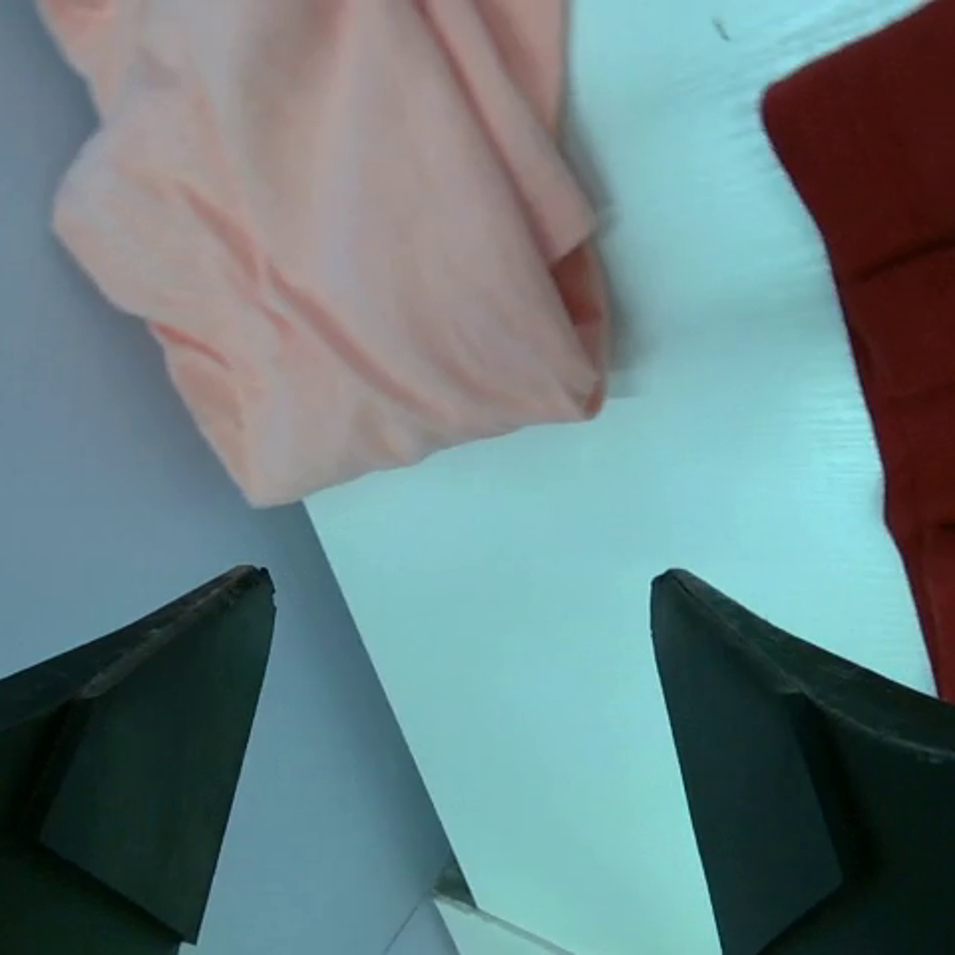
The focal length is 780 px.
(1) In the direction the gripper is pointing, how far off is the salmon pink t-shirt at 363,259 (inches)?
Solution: ~6 in
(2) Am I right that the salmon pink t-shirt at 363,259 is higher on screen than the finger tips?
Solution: yes
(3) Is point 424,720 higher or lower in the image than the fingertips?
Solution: lower
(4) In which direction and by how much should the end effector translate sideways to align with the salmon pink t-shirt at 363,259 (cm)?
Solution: left: 4 cm
